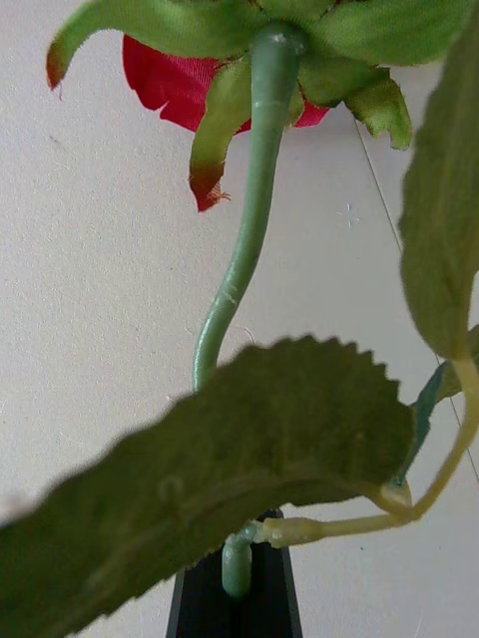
- the depth at the spot at pixel <267, 255>?
- 129mm
- Give me the depth of the spot at pixel <170, 231>.
- 131mm
- What's the range from the camera to the spot at pixel <391, 576>?
- 136mm
- How far into the scene is the spot at pixel <358, 195>, counting from the camera?
- 127mm
- Measure the spot at pixel <267, 255> to the spot at pixel <78, 442>, straight line.
- 93mm
- is the camera less than 180mm away from the spot at pixel <390, 234>
Return a boolean.
- true
